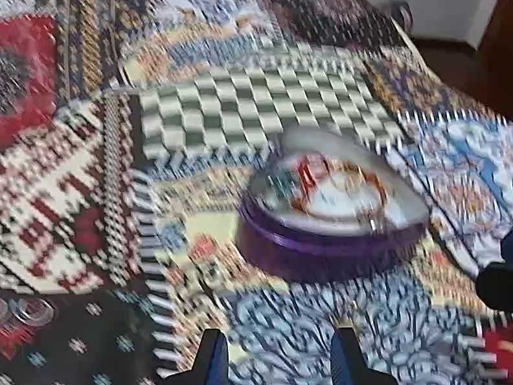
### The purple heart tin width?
It measures about 8.8 cm.

